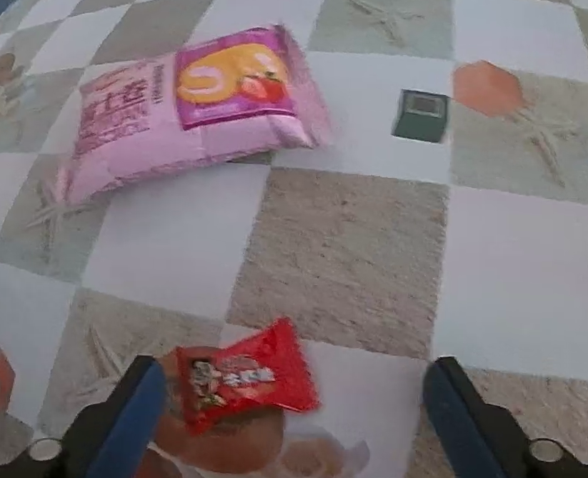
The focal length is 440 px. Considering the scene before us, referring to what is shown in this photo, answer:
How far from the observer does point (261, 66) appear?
146 mm

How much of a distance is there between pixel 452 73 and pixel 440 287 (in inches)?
3.66

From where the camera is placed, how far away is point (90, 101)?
15.6 centimetres

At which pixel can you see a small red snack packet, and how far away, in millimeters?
[243, 384], 119 millimeters

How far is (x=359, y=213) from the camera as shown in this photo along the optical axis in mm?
148

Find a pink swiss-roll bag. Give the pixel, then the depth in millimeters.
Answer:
(197, 113), 140 millimeters

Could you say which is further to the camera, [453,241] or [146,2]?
[146,2]

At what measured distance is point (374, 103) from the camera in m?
0.167

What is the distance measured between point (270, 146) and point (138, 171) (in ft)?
0.164

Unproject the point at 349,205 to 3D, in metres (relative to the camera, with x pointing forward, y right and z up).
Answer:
(0.150, 0.019, 0.012)

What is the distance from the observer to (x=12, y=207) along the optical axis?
189 mm

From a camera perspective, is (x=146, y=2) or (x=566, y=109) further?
(x=146, y=2)

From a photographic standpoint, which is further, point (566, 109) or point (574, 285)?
point (566, 109)

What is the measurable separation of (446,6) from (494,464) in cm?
19.9

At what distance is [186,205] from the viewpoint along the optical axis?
0.542 feet

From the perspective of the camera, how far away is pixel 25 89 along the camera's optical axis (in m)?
0.234

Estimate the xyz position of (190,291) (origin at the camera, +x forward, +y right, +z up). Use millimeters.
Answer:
(149, -36, -18)

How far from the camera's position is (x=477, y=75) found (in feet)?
0.535

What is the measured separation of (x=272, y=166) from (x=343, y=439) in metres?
0.100
